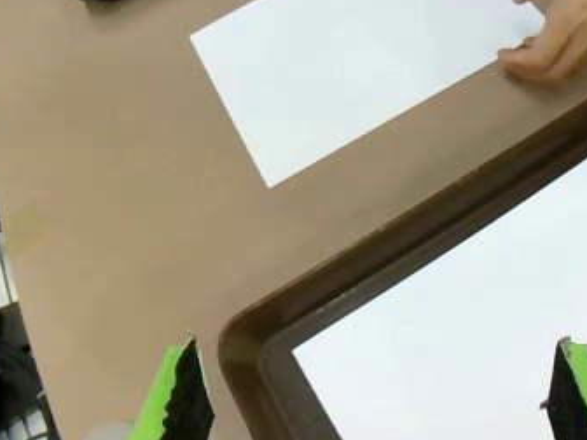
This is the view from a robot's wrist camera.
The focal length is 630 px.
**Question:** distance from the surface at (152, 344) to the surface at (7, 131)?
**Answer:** 12.6 inches

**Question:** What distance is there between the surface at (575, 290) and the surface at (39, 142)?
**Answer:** 20.9 inches

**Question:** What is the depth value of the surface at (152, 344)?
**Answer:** 19.7 inches

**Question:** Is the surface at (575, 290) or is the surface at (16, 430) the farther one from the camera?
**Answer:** the surface at (16, 430)

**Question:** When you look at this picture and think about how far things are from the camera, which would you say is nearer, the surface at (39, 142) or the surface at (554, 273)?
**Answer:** the surface at (554, 273)

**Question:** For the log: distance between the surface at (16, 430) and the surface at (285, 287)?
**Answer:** 16.8 inches

